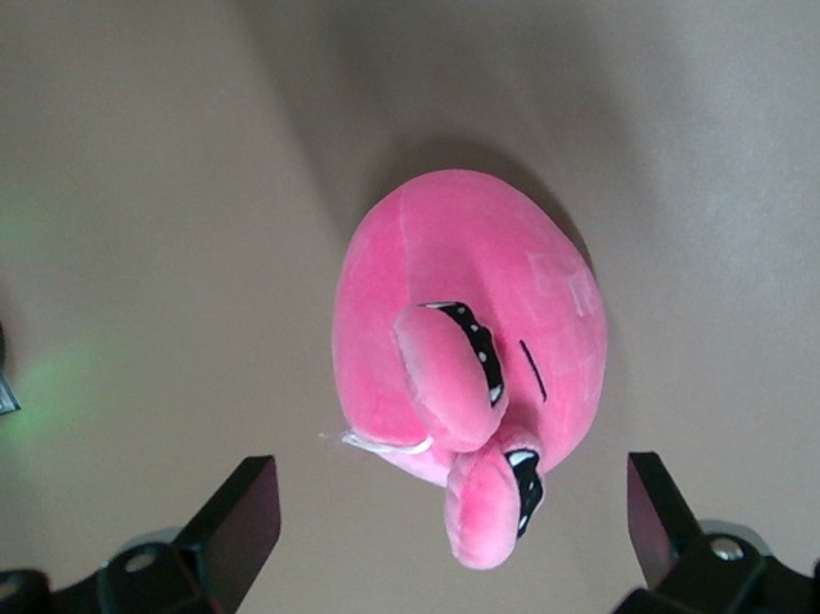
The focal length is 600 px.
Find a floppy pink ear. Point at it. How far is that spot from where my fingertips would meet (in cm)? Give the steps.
Where the fingertips would meet: pixel (453, 464), depth: about 16.4 cm
Floppy pink ear: pixel (449, 357), depth: about 22.2 cm
Ahead = object depth - fingertip depth = 22.2 - 16.4 = 5.8 cm
Right of the fingertips: about -0.5 cm
Down from the fingertips: about -1.9 cm
Total distance = sqrt(ahead^2 + right^2 + down^2) = sqrt(5.8^2 + (-0.5)^2 + (-1.9)^2) = 6.1 cm
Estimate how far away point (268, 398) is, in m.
0.481
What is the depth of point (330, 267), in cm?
43.6
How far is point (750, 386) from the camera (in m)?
0.379
